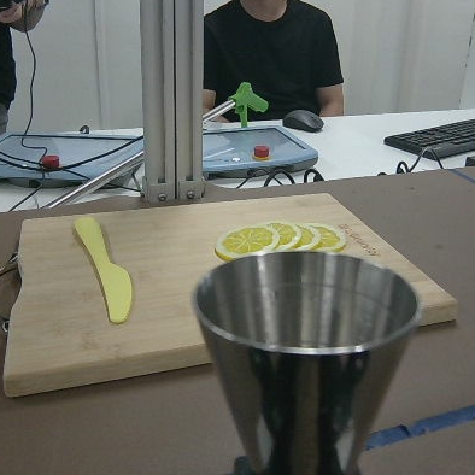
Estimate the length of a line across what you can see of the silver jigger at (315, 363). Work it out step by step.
True span ~ 3.6 cm
Opposite edges: (213, 363), (397, 363)
Apparent span = 397 - 213 = 184 px
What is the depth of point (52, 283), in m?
0.436
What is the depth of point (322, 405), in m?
0.105
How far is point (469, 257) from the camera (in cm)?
55.0
